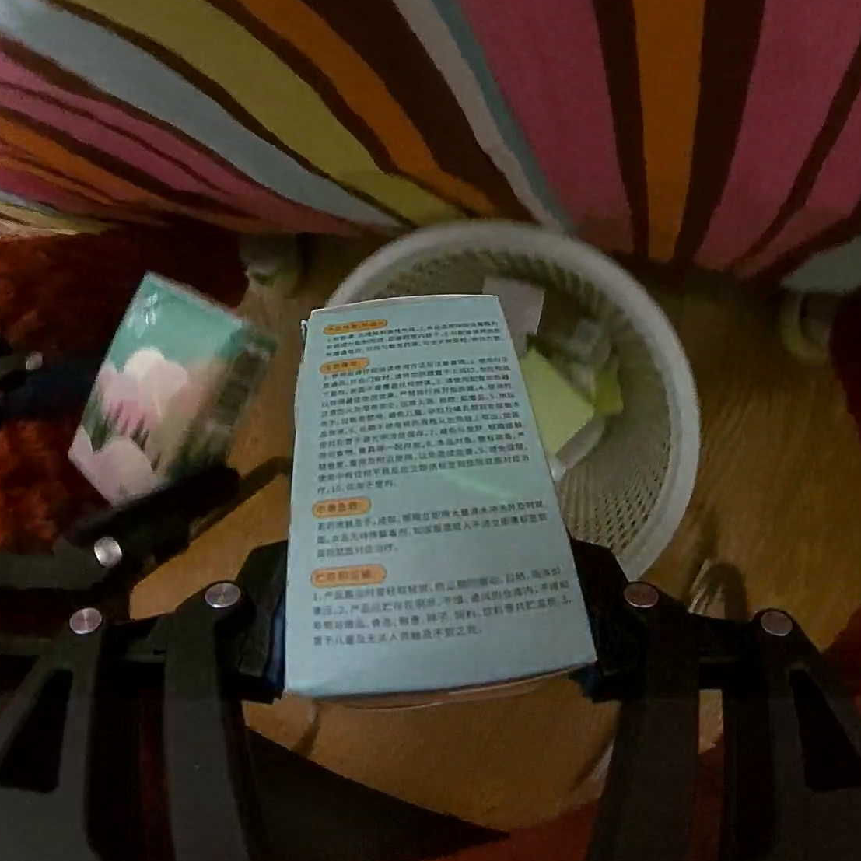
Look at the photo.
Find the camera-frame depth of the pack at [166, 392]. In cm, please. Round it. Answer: 13 centimetres.
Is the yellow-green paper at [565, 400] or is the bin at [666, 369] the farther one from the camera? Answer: The yellow-green paper.
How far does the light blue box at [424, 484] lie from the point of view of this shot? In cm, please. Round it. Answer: 9 centimetres.
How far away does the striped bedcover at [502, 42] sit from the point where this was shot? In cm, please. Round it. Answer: 8 centimetres.
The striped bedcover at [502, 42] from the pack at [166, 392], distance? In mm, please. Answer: 128 millimetres.
